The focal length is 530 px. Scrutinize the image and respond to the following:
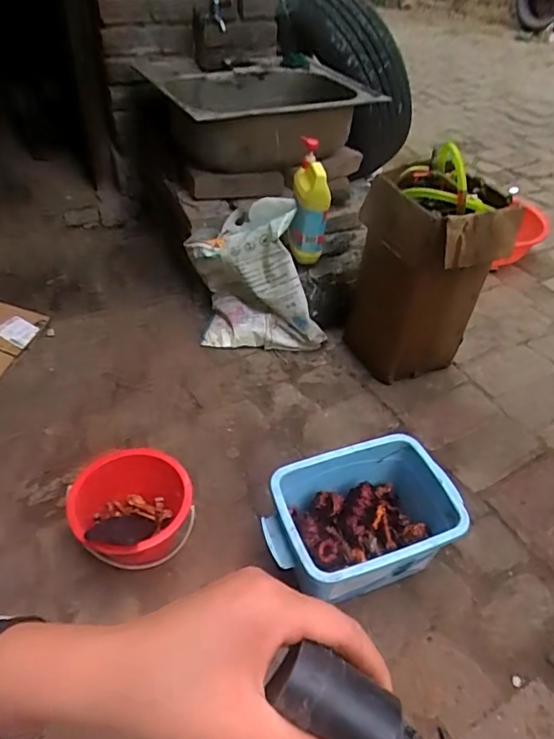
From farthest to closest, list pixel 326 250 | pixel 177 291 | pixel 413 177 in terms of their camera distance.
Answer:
pixel 177 291 > pixel 326 250 > pixel 413 177

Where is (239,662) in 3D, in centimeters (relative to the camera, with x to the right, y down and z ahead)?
(-1.6, 12.5, 22.6)

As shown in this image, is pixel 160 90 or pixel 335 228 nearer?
pixel 160 90

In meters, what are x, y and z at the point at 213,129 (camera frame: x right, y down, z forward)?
(-0.136, -0.511, 1.122)

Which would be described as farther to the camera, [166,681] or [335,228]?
[335,228]

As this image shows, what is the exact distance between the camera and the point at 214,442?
3.509 ft

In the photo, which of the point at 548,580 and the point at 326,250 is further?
the point at 326,250

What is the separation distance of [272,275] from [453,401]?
49.6 cm

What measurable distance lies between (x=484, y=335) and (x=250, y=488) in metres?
0.748

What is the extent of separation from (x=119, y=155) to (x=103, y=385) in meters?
0.715

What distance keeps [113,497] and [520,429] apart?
32.77 inches

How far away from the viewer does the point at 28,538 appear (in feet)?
3.032

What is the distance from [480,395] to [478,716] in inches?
25.53

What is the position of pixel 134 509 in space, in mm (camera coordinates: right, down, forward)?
(-243, 238, 900)

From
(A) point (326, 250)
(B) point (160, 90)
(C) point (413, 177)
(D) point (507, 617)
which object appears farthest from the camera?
(A) point (326, 250)

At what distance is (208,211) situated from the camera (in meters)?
1.263

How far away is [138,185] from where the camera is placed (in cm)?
147.3

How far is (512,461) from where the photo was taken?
106.0cm

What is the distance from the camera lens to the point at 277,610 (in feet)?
0.786

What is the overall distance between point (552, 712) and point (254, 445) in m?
0.635

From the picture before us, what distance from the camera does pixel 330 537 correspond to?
0.859m

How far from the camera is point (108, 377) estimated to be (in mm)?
1201

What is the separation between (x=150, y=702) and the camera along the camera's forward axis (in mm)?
219
